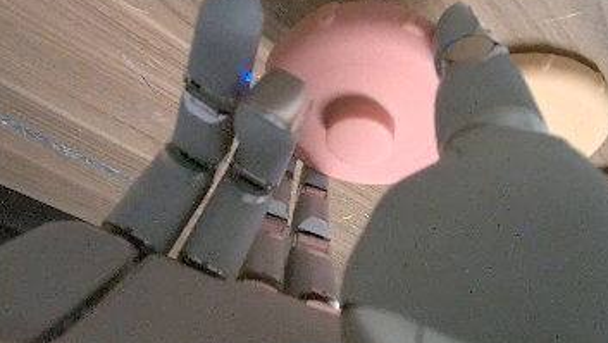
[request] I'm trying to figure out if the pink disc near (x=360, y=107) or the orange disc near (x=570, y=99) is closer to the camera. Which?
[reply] the pink disc
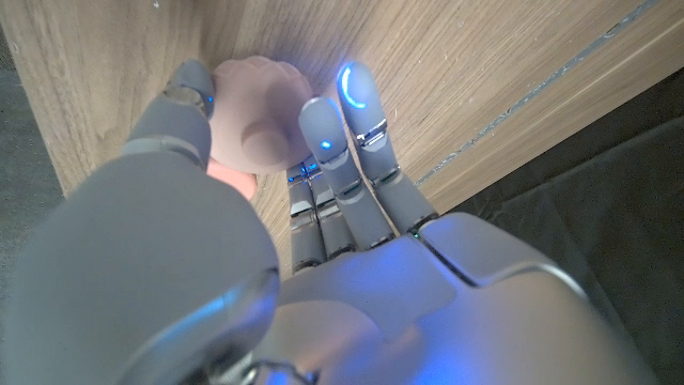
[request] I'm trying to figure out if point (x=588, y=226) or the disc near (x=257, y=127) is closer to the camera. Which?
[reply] the disc near (x=257, y=127)
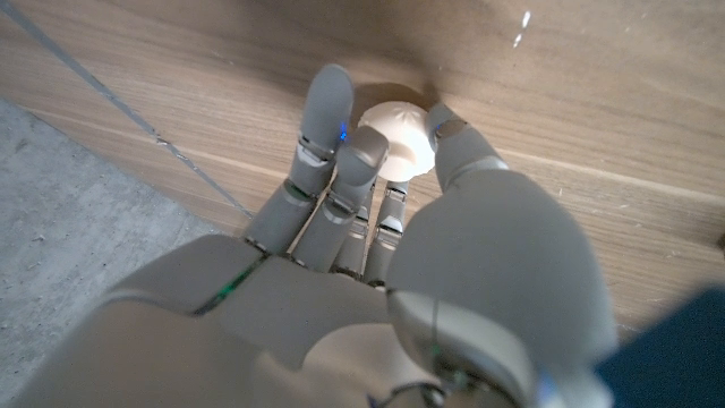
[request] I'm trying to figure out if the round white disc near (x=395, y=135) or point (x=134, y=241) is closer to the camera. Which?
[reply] the round white disc near (x=395, y=135)
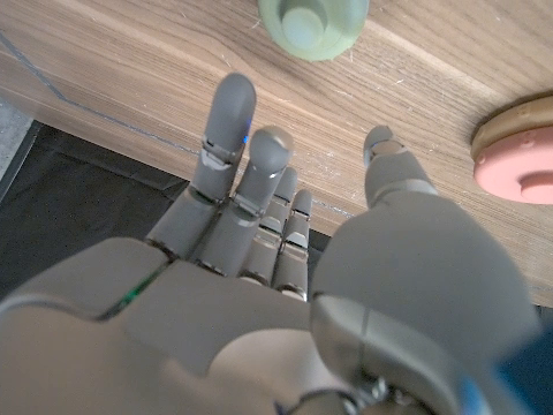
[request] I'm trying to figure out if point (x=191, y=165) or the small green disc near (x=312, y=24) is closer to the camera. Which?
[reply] the small green disc near (x=312, y=24)
